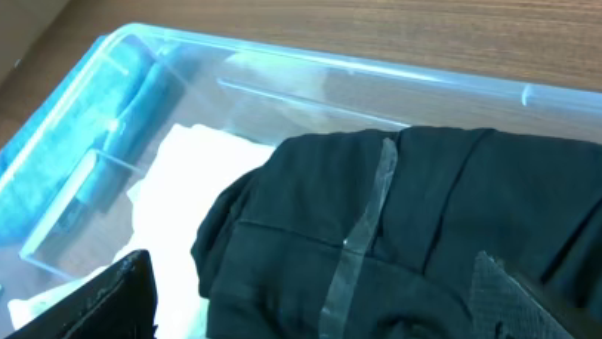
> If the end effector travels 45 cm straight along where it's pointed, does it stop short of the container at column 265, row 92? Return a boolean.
false
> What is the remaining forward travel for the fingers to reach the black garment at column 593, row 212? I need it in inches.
1.8 in more.
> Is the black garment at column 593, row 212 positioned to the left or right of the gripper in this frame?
Looks like right.
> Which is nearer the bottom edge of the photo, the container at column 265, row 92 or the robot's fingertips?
The robot's fingertips are nearer the bottom of the photo than the container at column 265, row 92.
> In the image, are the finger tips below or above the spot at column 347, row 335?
The finger tips appear above the spot at column 347, row 335 in the image.
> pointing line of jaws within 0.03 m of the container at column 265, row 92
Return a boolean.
false
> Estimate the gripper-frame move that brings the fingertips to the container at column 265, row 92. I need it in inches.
Move 1.6 in left, 2.1 in down and 8.3 in forward.
